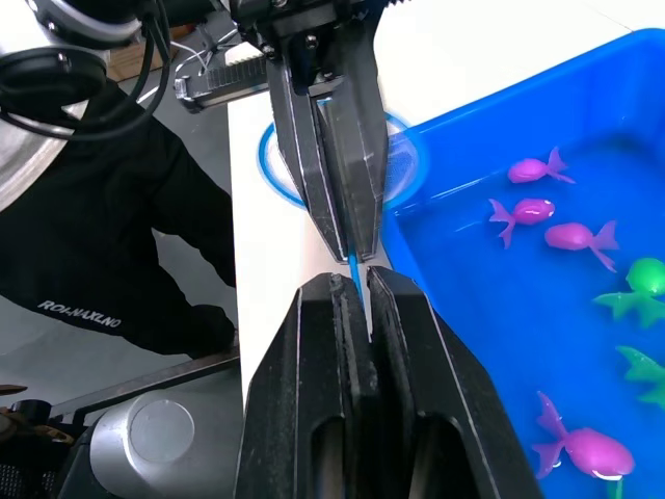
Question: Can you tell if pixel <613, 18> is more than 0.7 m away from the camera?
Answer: No

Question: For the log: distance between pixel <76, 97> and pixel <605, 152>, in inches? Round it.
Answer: 14 in

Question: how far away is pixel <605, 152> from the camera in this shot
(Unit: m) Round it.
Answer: 0.29 m

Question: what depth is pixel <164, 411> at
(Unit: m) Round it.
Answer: 0.34 m

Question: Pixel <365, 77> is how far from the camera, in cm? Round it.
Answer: 13 cm

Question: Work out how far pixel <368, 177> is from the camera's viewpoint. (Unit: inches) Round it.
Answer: 5 in

